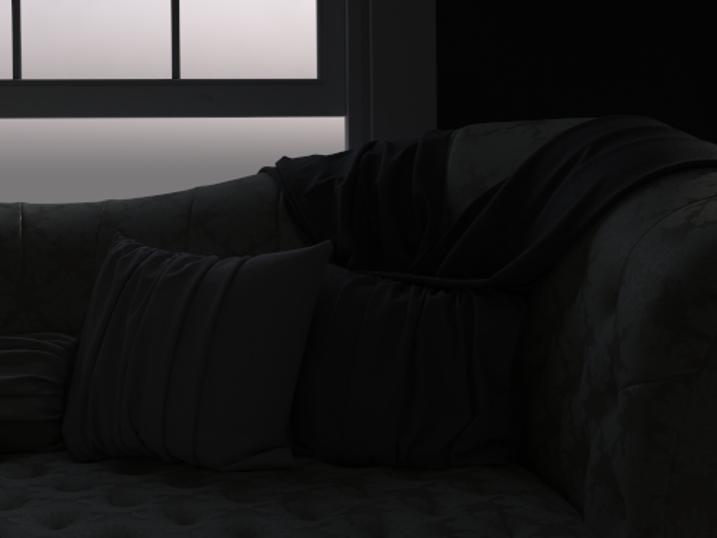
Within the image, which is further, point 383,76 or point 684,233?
point 383,76

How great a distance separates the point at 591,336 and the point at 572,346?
0.11 metres

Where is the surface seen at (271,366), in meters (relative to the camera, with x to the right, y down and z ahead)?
(-0.17, 0.19, 2.49)

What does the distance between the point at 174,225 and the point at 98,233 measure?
17cm

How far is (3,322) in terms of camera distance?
9.16 ft

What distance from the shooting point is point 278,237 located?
2868 millimetres

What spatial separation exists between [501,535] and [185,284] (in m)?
0.86

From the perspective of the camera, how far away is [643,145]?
244 cm

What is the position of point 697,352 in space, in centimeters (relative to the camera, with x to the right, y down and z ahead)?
(52, 13, 198)

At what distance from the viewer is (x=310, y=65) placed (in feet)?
11.5

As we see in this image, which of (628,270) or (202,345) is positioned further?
(202,345)

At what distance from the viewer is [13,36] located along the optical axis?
134 inches

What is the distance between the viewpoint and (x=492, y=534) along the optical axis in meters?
2.06

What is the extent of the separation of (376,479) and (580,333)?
462mm

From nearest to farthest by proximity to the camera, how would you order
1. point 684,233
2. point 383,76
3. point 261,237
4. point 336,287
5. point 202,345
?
1. point 684,233
2. point 202,345
3. point 336,287
4. point 261,237
5. point 383,76

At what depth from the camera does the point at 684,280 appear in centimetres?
199

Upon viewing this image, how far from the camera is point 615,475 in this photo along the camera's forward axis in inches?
81.7

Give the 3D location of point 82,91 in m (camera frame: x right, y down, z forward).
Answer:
(-0.75, -0.48, 3.42)

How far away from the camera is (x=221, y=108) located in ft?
11.4

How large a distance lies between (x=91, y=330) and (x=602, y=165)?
110 centimetres

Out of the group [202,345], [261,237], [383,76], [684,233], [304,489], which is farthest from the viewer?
[383,76]

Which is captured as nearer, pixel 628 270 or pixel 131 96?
pixel 628 270

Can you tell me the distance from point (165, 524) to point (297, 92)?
167 centimetres
